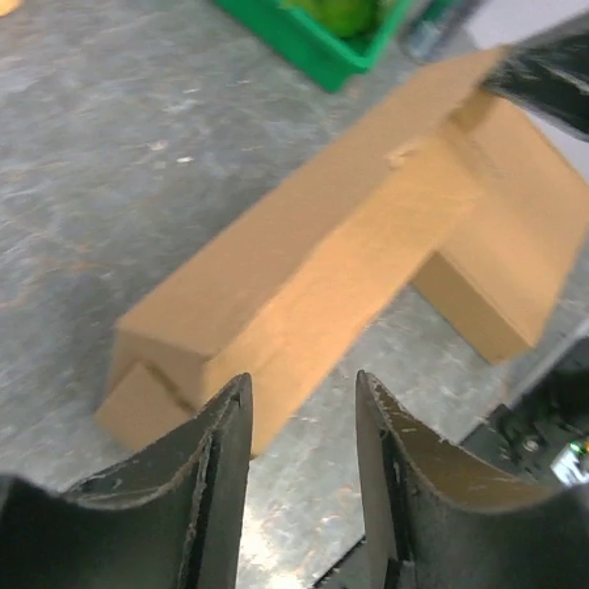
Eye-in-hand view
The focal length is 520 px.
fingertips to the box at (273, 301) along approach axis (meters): 0.065
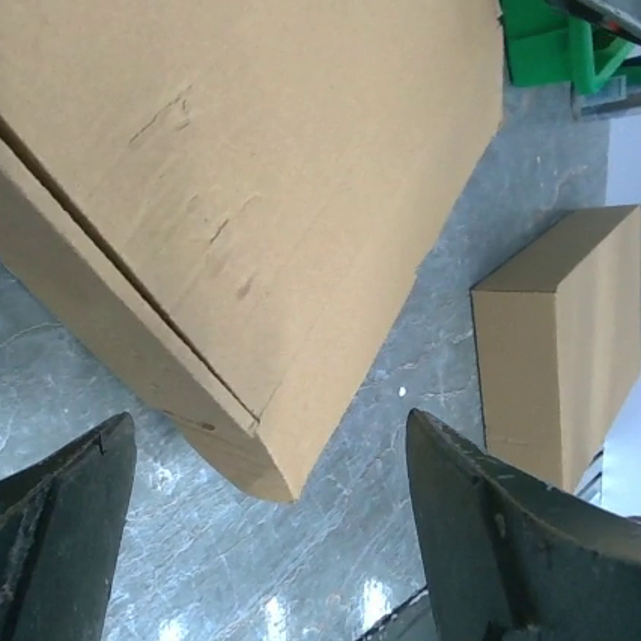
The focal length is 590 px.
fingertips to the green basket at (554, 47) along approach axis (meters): 0.361
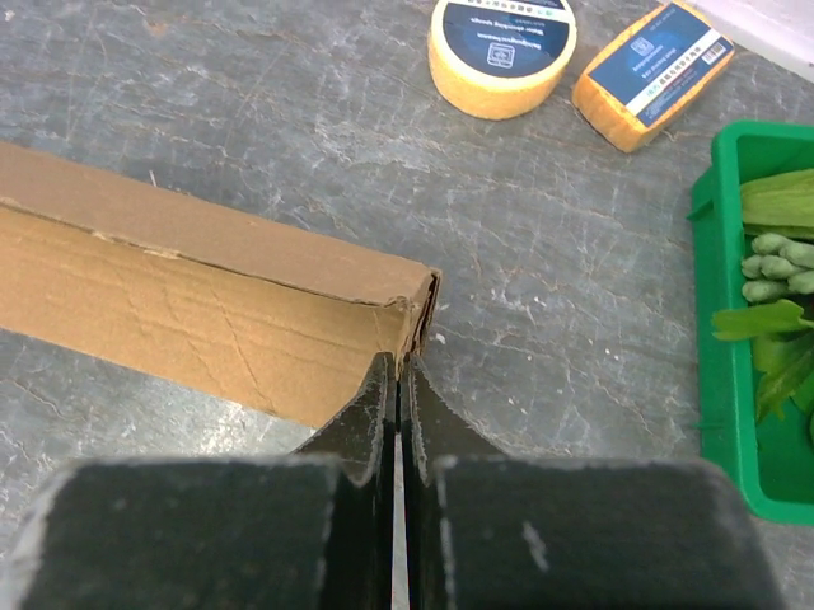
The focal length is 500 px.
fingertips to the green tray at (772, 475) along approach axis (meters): 0.035
